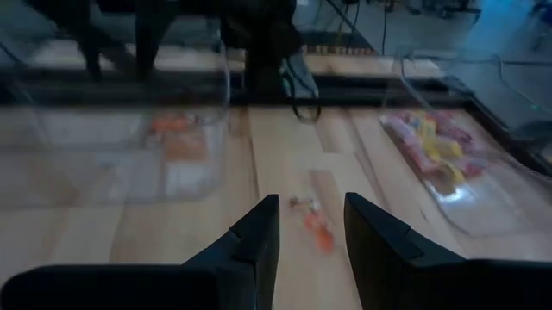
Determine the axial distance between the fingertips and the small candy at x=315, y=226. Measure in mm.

150

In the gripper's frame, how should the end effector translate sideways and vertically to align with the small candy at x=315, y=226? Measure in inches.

right by 1.1, down by 4.5

